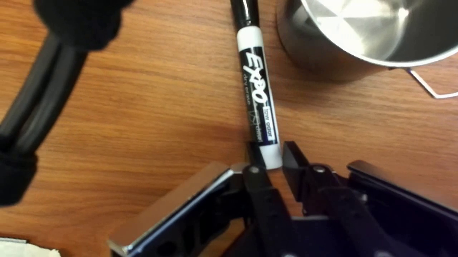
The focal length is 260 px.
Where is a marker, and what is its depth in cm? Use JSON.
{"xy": [255, 75], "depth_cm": 17.2}
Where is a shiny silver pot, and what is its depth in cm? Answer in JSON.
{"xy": [352, 38], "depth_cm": 18.7}
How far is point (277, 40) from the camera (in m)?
0.193
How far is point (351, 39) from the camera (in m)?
0.187
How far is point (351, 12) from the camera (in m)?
0.185
